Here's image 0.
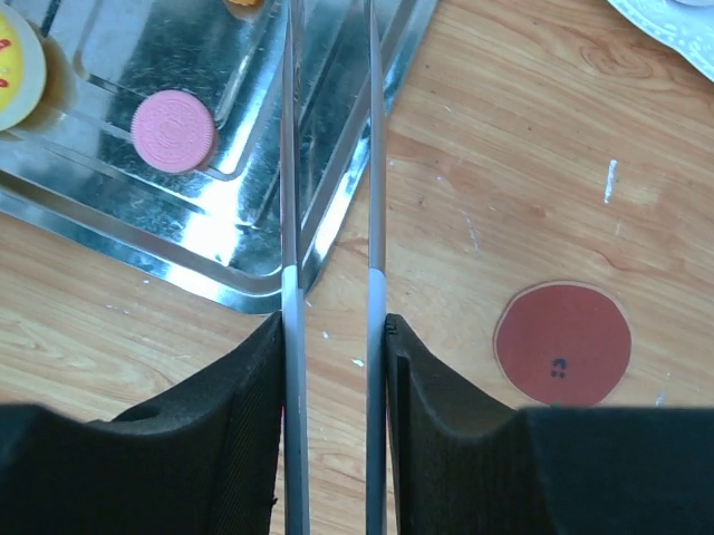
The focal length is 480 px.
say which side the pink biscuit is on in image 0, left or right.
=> Left
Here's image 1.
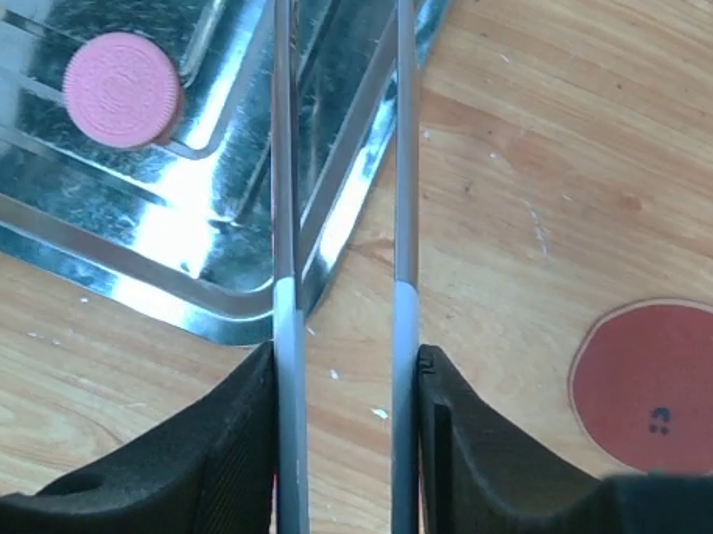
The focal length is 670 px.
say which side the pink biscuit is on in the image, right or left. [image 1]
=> Left
